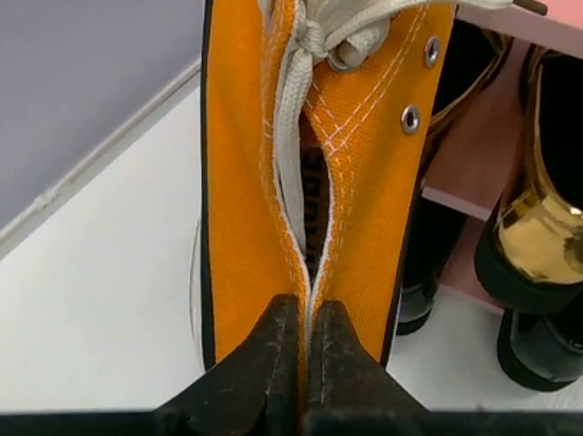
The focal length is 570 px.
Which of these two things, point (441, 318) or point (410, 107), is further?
point (441, 318)

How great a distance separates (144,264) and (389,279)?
45.9 cm

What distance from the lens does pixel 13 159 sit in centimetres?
56.6

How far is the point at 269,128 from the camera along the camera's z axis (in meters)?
0.130

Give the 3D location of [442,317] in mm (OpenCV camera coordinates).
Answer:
(147, 97, 536)

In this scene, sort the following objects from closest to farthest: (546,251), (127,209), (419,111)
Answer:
(419,111)
(546,251)
(127,209)

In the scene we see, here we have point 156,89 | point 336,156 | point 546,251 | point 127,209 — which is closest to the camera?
point 336,156

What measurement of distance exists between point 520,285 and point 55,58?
450 mm

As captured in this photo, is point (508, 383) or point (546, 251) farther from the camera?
point (508, 383)

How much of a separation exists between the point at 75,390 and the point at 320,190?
470 millimetres

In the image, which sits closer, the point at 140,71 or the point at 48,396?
the point at 48,396

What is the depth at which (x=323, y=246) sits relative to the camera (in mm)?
140

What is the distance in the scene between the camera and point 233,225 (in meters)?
0.152

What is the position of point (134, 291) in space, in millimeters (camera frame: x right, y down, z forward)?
(-155, 73, 567)

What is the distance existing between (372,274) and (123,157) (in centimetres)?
53.5

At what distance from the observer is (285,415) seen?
0.077 meters

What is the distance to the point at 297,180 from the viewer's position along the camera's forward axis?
13.3 centimetres

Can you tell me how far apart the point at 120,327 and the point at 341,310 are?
470mm

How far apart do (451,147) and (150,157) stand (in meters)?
0.359

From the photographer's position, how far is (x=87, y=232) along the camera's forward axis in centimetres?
60.0

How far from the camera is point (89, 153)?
0.642m

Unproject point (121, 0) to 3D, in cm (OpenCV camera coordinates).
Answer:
(-16.0, -20.5, 55.4)

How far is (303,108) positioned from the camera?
0.130 m
